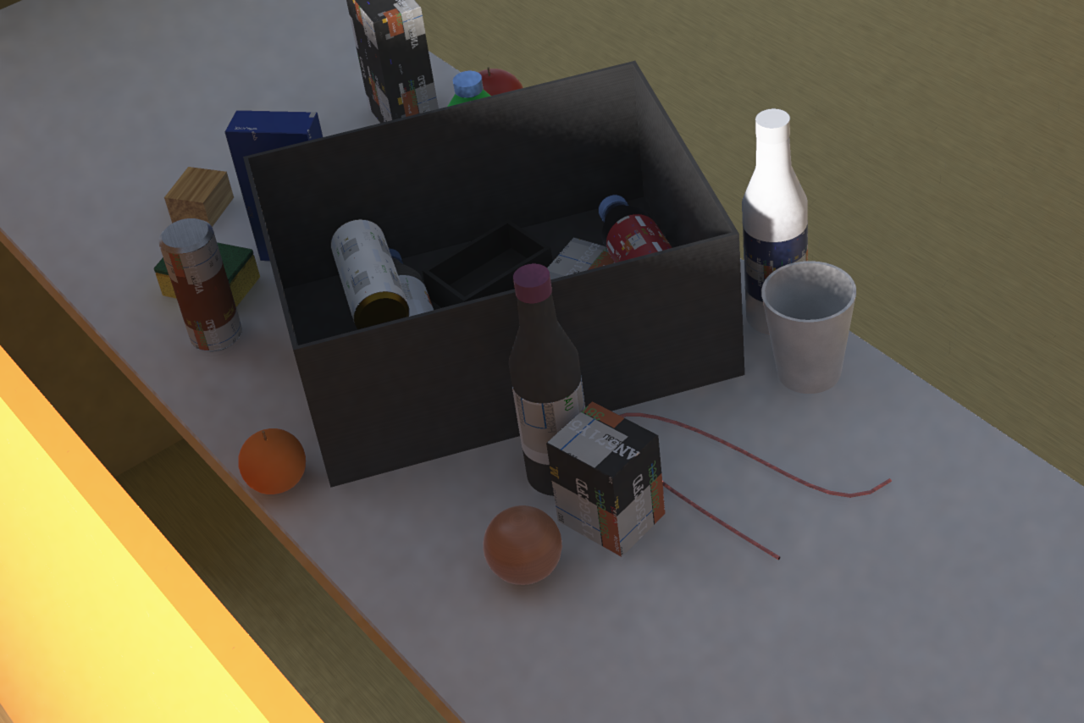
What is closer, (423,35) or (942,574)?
(942,574)

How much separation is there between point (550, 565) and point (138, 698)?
0.39 metres

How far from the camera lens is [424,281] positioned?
1769 mm

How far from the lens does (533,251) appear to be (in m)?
1.79

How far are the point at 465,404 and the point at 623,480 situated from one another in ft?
0.65

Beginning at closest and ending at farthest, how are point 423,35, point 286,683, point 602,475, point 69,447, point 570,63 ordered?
point 286,683
point 69,447
point 602,475
point 423,35
point 570,63

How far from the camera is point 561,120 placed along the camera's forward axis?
177.7 cm

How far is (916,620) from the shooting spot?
1.42 m

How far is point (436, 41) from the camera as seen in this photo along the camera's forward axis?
12.180 ft

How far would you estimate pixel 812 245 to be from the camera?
3.08 meters

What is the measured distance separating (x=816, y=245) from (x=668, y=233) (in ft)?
4.38

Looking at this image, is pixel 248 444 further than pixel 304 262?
No

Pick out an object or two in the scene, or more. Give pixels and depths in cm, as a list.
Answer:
- box (606,477): 144.4 cm
- bottle (542,373): 147.0 cm

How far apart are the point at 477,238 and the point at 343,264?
16.5 cm

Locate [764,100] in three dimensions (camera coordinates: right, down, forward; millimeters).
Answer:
(433, -508, 3426)

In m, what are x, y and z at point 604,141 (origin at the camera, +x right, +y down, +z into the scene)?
(0.064, -0.226, 1.808)

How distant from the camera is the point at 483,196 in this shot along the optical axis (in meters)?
1.81

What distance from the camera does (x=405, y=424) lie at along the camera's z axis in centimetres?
157.9
